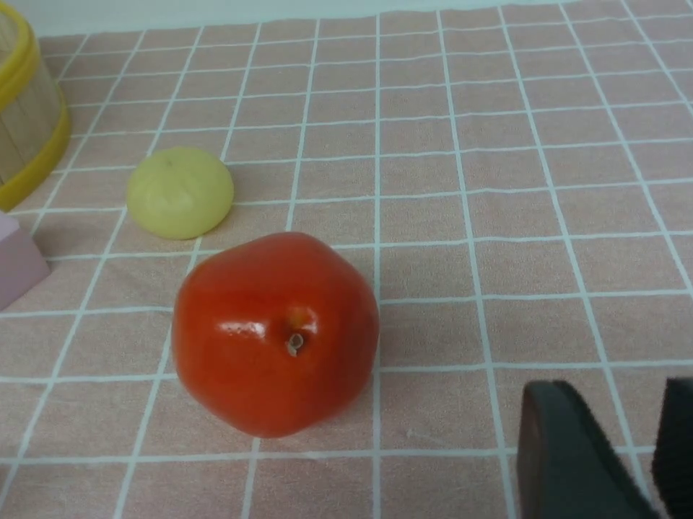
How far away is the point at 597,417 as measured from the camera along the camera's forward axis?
0.857 feet

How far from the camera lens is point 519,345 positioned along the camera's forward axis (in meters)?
0.290

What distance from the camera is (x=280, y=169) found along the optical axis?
400 mm

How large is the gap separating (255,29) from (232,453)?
38.5 cm

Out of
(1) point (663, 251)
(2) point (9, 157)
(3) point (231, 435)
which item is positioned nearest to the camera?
(3) point (231, 435)

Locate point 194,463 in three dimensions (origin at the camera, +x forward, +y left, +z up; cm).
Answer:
(26.2, 6.1, -8.2)

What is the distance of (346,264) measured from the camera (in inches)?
9.92

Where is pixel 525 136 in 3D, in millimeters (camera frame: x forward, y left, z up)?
(402, -109, 75)

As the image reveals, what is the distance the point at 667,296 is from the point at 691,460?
0.219 meters

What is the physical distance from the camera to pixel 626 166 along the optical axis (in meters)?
0.373

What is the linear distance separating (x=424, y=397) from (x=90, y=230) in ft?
0.706

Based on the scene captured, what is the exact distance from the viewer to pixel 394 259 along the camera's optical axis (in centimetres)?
33.6

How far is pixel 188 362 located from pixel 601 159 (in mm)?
268

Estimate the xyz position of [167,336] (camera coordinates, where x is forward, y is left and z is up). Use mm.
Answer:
(311, 85, -36)

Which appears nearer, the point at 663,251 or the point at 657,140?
the point at 663,251

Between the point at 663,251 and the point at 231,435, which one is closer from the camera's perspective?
the point at 231,435

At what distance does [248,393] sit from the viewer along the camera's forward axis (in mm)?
225

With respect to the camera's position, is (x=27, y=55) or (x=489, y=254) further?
(x=27, y=55)

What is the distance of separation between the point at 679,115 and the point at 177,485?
0.355m

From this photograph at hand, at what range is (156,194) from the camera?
13.33 inches

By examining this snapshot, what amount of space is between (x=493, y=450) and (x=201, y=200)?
0.191 metres

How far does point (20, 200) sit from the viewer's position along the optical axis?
39.4 cm

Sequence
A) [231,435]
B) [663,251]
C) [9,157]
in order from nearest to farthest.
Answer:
[231,435] < [663,251] < [9,157]
